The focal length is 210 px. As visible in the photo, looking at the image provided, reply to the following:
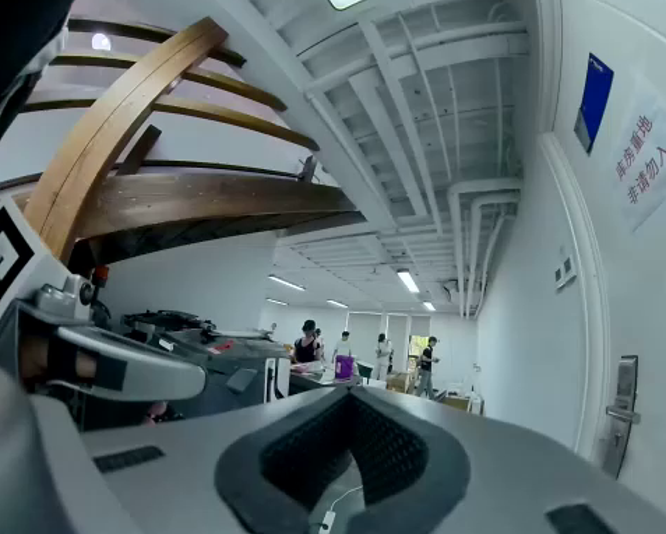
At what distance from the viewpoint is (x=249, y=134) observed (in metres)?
2.417

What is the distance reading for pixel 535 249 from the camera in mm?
930

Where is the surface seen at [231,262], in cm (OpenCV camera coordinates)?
(-117.8, -6.6, 235.2)

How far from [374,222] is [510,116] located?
4.856ft

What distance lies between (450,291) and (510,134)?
10.258ft

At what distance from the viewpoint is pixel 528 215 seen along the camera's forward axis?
102.0cm

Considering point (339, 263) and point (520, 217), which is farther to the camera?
point (339, 263)

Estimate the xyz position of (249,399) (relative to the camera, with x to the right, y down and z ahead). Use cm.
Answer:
(-38.8, 58.3, 82.2)

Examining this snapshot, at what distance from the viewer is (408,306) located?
4.323 metres

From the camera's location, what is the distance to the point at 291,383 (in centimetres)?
136.5

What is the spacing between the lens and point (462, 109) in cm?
104.9

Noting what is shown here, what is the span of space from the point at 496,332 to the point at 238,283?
3199 mm

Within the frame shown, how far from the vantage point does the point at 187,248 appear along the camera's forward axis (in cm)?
192.5

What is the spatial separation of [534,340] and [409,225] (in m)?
1.555

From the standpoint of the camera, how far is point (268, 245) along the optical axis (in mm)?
2848

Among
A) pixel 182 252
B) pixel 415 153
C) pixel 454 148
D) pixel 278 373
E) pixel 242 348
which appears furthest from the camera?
pixel 182 252

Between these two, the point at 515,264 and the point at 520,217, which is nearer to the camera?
the point at 520,217

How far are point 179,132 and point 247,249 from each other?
1.503 m

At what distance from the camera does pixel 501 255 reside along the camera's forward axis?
74.01 inches

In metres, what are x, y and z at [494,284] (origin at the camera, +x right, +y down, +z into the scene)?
(2.121, 0.202, 2.315)

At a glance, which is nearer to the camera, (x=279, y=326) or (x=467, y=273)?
(x=467, y=273)

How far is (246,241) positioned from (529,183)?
2751mm

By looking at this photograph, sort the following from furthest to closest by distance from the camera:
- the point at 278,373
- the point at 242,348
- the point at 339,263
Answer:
the point at 339,263 > the point at 278,373 > the point at 242,348
